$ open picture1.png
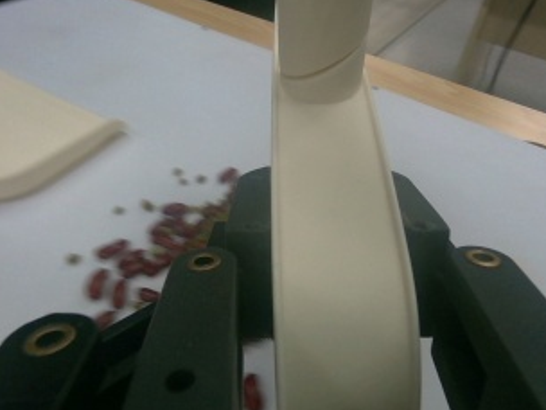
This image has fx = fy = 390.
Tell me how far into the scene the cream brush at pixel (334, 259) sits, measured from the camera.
Around 6.9 cm

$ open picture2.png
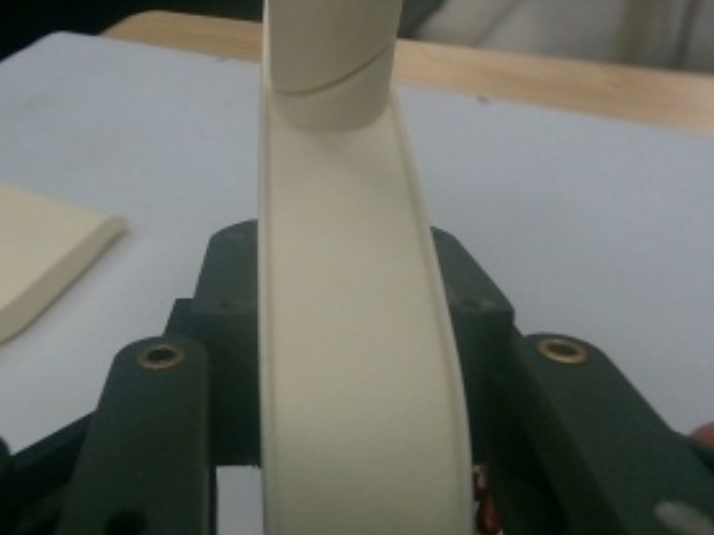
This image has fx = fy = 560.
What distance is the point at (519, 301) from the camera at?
Around 23.3 cm

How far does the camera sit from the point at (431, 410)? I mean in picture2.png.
Around 6.5 cm

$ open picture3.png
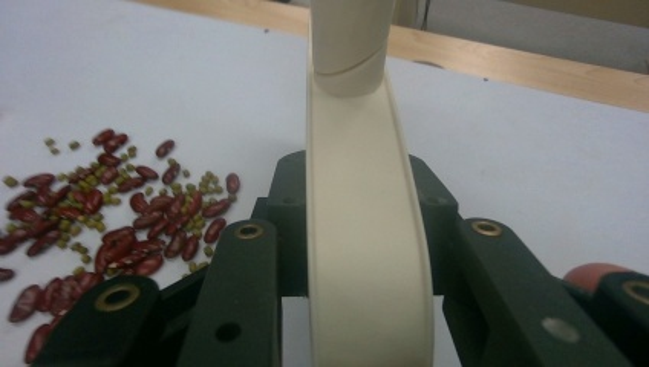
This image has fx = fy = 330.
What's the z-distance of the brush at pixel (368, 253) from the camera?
Around 6.8 cm

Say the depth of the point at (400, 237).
Around 7.0 cm

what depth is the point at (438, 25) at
Around 134.2 cm

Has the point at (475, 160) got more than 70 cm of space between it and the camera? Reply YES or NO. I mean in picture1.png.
NO

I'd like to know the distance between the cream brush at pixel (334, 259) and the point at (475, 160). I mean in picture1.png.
Around 26.5 cm

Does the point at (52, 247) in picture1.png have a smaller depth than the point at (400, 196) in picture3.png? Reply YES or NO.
NO

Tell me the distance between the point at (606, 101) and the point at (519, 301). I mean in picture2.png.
Around 20.2 cm

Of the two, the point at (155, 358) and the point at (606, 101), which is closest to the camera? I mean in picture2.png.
The point at (155, 358)

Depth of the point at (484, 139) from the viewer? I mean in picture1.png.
Around 30.7 cm

